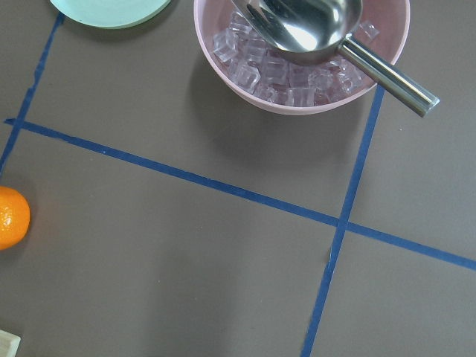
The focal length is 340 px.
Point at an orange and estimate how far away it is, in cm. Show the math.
Position in the image: (13, 204)
Opposite edges: (15, 190), (15, 243)
Apparent size = 243 - 190 = 53 px
Real size ≈ 5.9 cm
Depth = focal length × real size / apparent size = 340 × 5.9 / 53 = 37.8 cm
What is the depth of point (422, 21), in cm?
41.5
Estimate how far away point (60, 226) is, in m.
0.40
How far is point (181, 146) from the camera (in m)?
0.41
